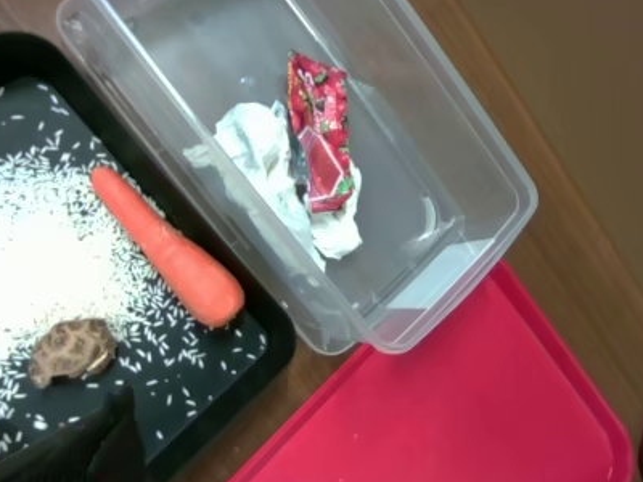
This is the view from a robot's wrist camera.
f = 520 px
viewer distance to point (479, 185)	421 mm
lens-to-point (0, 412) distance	335 mm
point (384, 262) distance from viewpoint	443 mm
